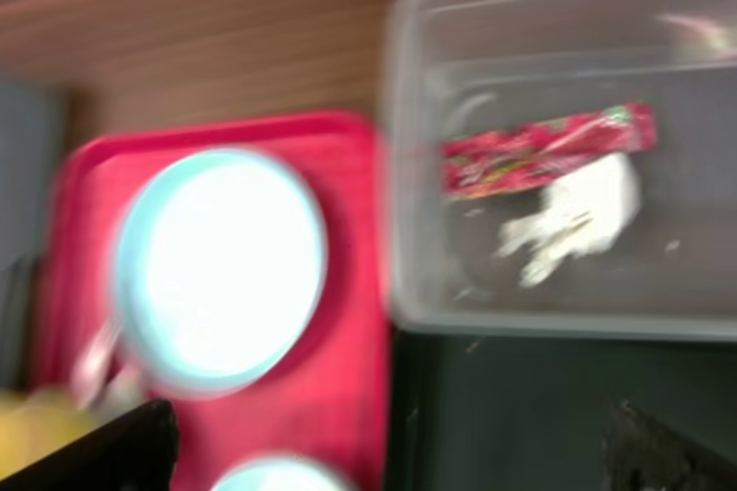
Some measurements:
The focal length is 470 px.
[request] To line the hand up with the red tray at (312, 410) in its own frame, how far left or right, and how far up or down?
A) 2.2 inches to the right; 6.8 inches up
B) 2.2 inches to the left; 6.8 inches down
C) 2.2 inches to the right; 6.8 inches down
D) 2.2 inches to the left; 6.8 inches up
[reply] B)
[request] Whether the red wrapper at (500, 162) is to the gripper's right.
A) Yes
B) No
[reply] A)
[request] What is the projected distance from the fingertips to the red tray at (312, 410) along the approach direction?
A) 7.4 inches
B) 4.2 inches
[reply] A)
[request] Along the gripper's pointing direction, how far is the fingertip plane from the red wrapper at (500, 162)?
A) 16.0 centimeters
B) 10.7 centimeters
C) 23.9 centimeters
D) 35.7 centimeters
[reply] C)
